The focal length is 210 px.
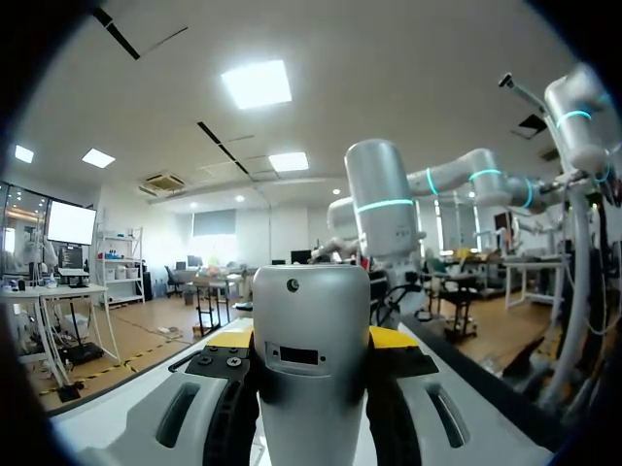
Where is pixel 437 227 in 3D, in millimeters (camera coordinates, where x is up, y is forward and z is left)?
(309, 4461, -3019)

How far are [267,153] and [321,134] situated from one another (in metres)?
0.95

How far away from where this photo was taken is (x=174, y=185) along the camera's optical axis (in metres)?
3.61

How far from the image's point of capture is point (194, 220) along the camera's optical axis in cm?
497.1

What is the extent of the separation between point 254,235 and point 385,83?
14.193 feet

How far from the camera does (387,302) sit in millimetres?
283

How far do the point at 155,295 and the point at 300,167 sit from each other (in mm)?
4707

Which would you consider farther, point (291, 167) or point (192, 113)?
point (291, 167)

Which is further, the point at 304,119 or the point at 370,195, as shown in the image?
the point at 304,119

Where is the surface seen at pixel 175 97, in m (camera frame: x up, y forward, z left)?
(1.494, 1.376, 1.468)

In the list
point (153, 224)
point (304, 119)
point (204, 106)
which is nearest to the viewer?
point (204, 106)

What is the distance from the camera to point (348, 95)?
5.876 ft

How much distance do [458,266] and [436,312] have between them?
6.095 feet

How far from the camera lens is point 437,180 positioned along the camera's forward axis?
595mm

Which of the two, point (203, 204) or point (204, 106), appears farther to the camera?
point (203, 204)

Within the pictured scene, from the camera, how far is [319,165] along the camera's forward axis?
3.56m

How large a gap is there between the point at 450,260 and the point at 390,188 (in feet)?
15.76

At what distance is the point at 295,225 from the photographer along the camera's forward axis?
5017mm

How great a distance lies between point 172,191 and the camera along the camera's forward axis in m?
3.94

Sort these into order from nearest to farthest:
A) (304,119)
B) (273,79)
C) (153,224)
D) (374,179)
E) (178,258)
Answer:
1. (374,179)
2. (273,79)
3. (304,119)
4. (153,224)
5. (178,258)

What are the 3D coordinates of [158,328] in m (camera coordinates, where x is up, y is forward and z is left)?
(-1.276, 2.119, 2.257)

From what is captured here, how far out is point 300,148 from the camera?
114.95 inches

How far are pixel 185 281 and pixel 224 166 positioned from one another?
3212 millimetres
